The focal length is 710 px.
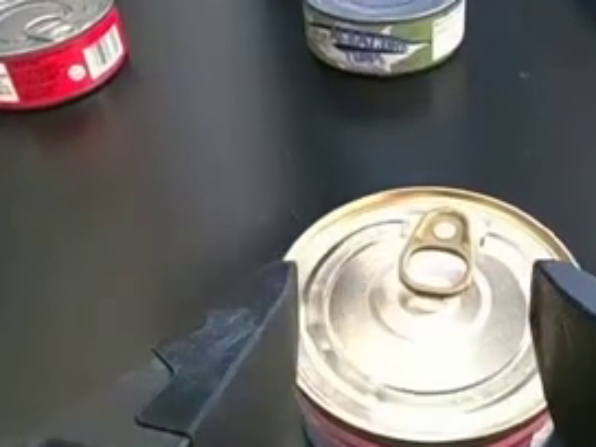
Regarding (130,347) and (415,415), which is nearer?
(415,415)

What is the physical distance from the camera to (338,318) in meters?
0.184

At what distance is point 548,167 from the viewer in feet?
0.939

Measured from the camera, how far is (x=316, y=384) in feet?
0.568

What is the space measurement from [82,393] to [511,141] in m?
0.193

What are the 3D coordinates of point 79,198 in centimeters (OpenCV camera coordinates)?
(-8.8, -1.1, 30.3)

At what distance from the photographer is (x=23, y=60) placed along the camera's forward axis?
33.3cm

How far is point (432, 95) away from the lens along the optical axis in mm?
331

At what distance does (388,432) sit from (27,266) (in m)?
0.170

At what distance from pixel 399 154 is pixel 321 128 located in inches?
1.58

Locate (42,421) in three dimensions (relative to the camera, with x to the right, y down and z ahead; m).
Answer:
(-0.076, 0.059, 0.227)

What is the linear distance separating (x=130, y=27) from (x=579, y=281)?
1.188 ft

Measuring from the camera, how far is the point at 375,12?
0.332 metres

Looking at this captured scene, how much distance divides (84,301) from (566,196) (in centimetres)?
18.4

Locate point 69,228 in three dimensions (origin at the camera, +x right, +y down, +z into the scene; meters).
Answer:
(-0.089, 0.002, 0.290)

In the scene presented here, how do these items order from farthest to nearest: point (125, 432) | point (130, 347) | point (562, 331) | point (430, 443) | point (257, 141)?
point (257, 141), point (130, 347), point (430, 443), point (562, 331), point (125, 432)

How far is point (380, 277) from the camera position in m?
0.190

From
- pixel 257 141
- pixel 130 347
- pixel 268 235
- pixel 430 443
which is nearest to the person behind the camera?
pixel 430 443

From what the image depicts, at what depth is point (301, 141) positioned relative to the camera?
0.315m

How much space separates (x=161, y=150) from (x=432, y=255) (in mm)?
167

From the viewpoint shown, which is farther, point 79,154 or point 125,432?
point 79,154

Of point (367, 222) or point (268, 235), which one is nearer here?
point (367, 222)

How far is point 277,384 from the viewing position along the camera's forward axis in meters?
0.091
